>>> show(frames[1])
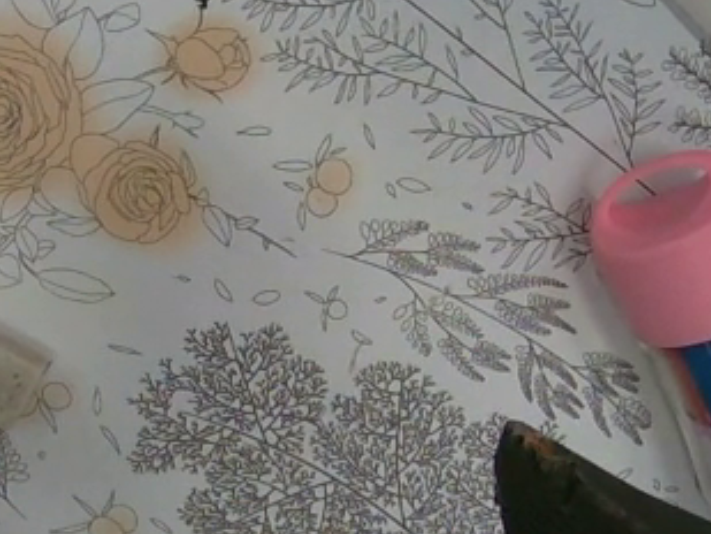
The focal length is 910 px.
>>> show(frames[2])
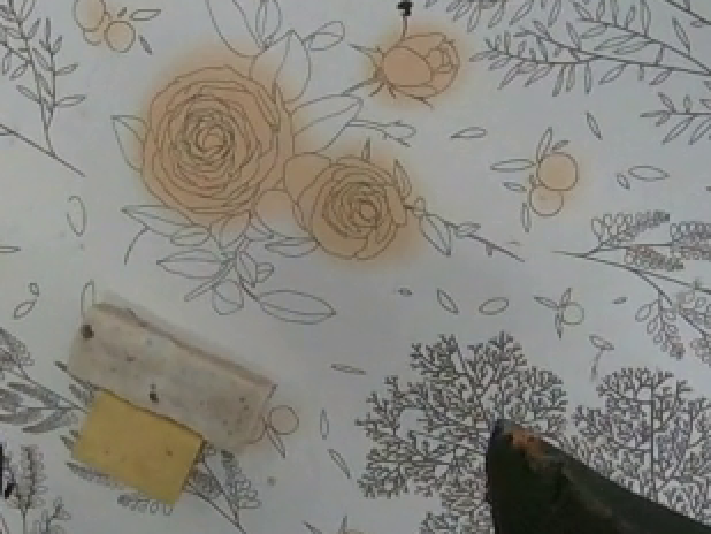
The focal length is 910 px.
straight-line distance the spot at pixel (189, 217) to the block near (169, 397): 4.9 cm.
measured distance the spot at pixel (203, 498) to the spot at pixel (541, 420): 9.6 cm.
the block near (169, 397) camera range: 23.8 cm.
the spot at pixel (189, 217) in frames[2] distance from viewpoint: 24.4 cm.
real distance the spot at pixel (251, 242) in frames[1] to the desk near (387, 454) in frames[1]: 7.4 cm.
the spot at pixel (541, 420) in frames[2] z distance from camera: 24.6 cm.
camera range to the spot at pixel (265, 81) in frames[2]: 23.9 cm.
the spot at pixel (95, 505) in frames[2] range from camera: 25.5 cm.
